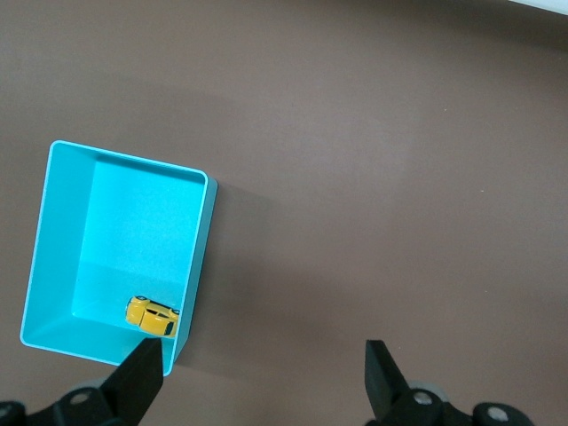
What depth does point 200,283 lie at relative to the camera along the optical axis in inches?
24.46

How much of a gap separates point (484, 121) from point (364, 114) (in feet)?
0.671

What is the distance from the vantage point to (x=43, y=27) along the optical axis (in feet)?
1.968

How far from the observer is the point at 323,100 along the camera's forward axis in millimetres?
591

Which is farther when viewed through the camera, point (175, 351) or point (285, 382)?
point (285, 382)

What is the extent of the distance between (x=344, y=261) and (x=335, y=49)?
366 mm

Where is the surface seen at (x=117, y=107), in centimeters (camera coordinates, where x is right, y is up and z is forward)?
(-30.0, 19.3, 60.5)

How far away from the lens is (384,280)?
23.95 inches

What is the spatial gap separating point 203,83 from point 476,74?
466mm

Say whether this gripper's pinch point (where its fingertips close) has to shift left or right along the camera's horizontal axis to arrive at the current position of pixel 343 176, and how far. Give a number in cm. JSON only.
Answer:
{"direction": "right", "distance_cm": 10.8}

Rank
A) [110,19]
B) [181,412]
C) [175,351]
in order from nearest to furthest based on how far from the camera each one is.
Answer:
1. [175,351]
2. [110,19]
3. [181,412]

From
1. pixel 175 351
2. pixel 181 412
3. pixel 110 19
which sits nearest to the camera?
pixel 175 351

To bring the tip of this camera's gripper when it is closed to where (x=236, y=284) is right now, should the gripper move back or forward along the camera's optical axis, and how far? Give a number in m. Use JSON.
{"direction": "forward", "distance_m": 0.455}

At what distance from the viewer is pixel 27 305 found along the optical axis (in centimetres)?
52.7

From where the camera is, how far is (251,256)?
2.016 feet

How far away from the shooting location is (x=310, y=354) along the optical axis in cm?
62.3

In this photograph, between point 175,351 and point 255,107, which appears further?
point 255,107

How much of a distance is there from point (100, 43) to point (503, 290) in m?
0.831

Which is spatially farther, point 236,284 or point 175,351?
point 236,284

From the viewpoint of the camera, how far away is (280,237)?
2.001ft

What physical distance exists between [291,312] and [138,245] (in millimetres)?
301

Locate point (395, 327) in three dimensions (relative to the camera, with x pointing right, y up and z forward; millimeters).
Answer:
(194, -197, 613)

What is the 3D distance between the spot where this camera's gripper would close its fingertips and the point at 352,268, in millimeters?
464

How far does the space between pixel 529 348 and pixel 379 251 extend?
320mm

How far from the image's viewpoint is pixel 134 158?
533 millimetres

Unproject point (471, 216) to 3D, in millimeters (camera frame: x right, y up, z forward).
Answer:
(322, 1, 595)

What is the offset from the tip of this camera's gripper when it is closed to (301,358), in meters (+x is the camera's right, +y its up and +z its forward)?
(0.037, -0.196, 0.460)
